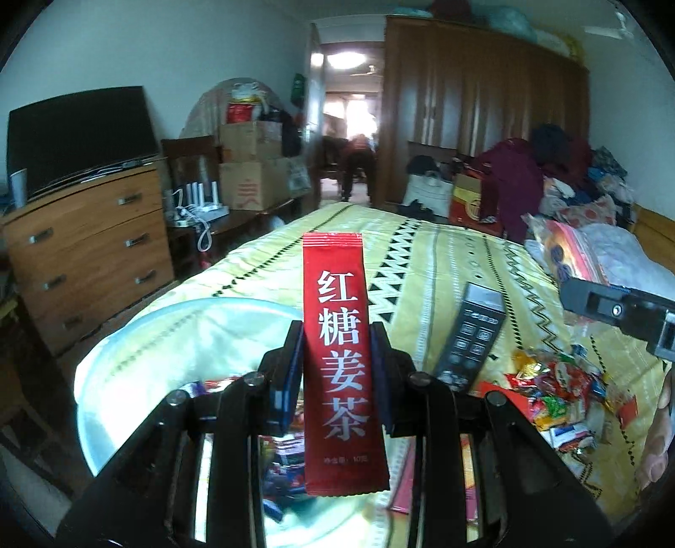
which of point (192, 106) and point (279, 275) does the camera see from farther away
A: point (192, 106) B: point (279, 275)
A
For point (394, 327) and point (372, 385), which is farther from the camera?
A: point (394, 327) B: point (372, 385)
A
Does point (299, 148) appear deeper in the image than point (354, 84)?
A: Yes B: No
B
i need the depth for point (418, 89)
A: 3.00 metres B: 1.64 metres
B
